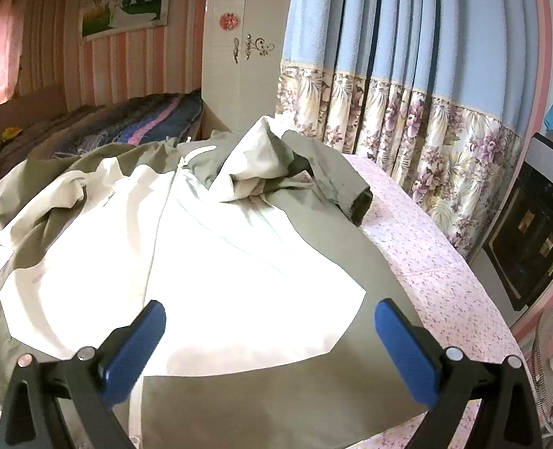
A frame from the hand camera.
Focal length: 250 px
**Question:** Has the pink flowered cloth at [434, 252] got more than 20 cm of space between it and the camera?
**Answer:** yes

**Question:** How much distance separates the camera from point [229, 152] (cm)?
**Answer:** 40.5 cm

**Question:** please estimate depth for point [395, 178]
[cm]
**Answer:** 73.7 cm

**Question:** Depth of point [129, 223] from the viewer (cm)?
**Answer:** 32.9 cm

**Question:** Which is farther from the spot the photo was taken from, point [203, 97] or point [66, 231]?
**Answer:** point [203, 97]

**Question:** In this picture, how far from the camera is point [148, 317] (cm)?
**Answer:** 8.8 cm

